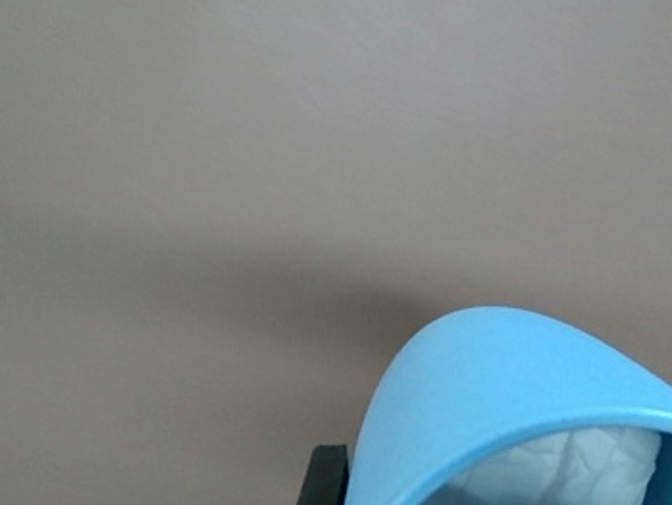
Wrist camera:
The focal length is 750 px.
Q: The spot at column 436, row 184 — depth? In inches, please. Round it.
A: The depth is 14 in.
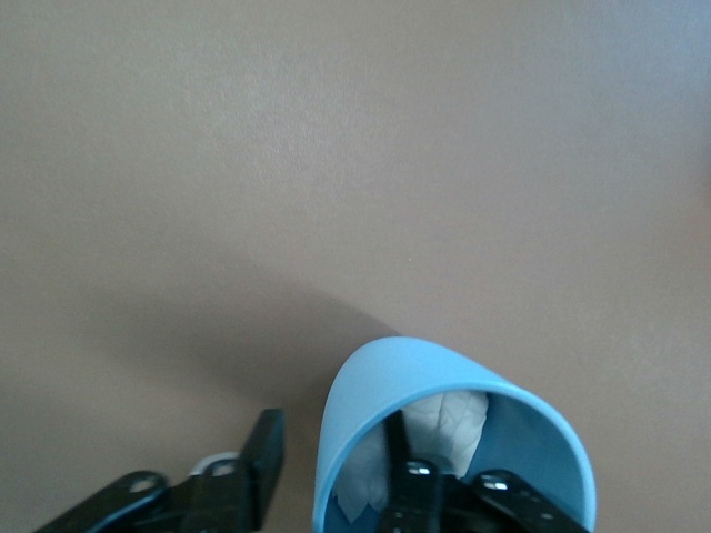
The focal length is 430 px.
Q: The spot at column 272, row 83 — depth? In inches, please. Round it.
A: The depth is 8 in.
